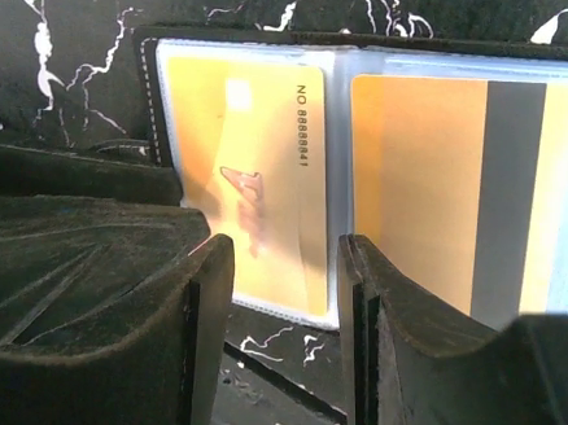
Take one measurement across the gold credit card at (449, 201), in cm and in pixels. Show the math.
Physical size ≈ 5.4 cm
Edges: (354, 197), (560, 206)
Apparent size = √((560 - 354)² + (206 - 197)²) = 206 px
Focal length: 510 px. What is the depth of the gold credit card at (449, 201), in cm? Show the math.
Distance from the camera = focal length × physical size / apparent size = 510 × 5.4 / 206 = 13.4 cm
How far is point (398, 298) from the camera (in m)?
0.096
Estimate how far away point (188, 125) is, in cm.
16.5
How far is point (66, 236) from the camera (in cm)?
13.2
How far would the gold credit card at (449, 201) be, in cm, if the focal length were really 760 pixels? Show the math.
Distance from the camera = focal length × physical size / apparent size = 760 × 5.4 / 206 = 19.9 cm
